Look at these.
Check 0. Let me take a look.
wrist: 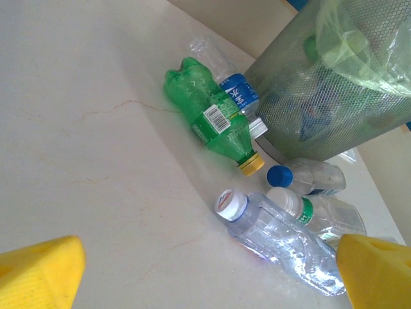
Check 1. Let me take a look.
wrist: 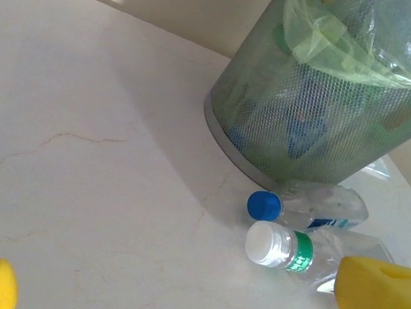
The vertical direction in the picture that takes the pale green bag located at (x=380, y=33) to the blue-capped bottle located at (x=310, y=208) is down.
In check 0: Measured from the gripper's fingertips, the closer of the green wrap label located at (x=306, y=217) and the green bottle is the green bottle.
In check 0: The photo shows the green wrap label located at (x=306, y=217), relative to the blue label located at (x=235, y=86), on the right.
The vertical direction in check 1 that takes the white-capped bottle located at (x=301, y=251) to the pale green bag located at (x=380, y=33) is up.
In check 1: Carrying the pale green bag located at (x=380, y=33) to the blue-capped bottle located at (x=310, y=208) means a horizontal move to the left in the frame.
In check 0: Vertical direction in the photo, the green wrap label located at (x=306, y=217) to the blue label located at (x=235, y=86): up.
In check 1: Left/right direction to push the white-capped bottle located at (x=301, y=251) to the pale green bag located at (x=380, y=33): right.
